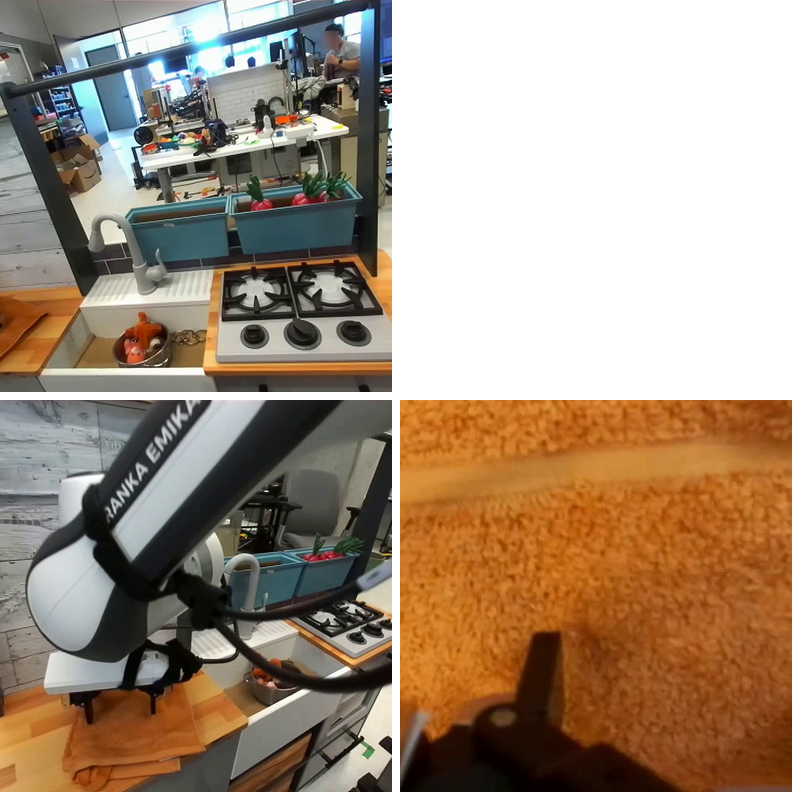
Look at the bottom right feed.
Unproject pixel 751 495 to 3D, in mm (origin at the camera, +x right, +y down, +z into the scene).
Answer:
(37, -24, 147)

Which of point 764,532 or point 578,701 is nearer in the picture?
point 764,532

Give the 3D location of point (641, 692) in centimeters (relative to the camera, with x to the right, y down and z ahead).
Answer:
(1.2, 2.6, 16.9)

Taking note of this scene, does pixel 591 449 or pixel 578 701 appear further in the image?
pixel 578 701

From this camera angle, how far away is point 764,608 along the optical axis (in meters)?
0.156

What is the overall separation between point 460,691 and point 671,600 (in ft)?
0.205

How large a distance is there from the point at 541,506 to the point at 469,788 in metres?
0.074

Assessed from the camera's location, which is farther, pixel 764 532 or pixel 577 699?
pixel 577 699

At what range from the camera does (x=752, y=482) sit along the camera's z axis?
0.147 meters

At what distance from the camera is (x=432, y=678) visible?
0.172 metres

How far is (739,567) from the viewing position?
0.153 meters

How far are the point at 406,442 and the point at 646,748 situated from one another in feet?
0.333

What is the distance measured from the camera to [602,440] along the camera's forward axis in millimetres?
147

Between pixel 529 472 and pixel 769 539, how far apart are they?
0.061 m

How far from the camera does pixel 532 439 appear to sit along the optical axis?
0.485 feet

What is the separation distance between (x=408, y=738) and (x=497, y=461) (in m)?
0.072

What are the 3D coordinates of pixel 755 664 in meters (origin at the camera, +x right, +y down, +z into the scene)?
(0.042, 0.018, 0.162)

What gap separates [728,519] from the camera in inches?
5.88

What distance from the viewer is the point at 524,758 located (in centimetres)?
10.4

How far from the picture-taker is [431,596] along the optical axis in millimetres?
165
